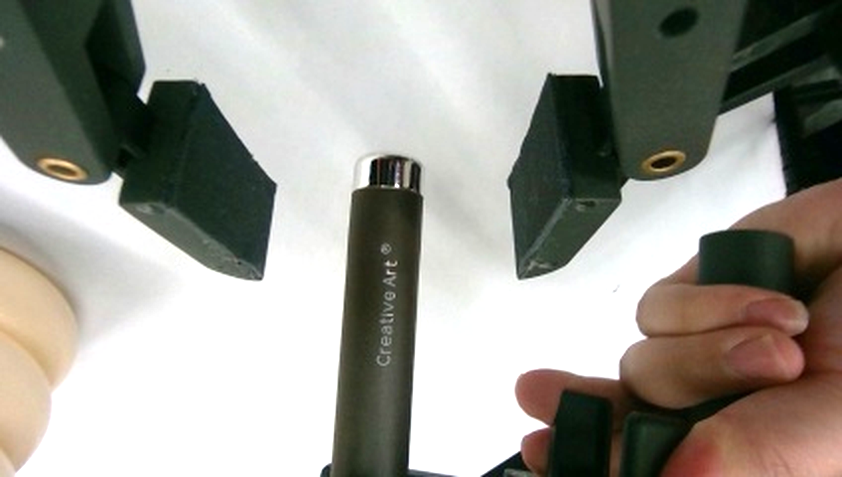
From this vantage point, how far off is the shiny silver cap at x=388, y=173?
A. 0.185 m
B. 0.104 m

B

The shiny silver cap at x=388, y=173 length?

0.016 m

